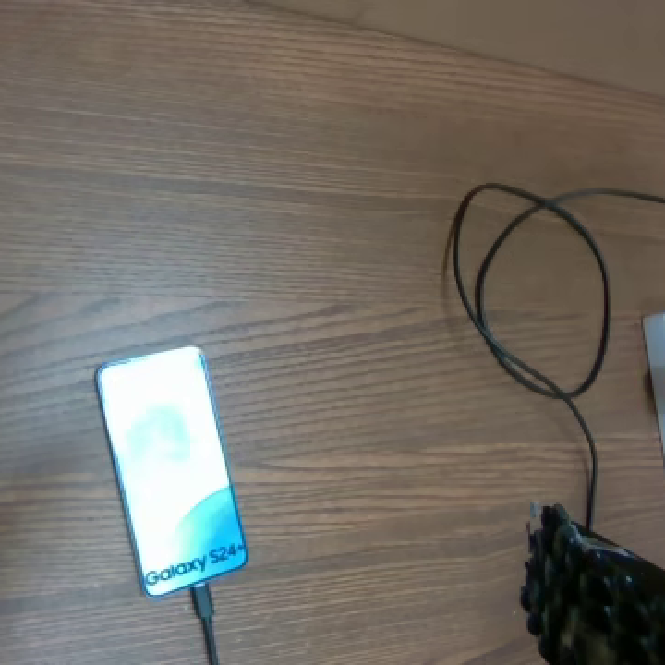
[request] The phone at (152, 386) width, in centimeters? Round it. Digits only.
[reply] 8
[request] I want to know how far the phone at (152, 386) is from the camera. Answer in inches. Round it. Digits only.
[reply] 16
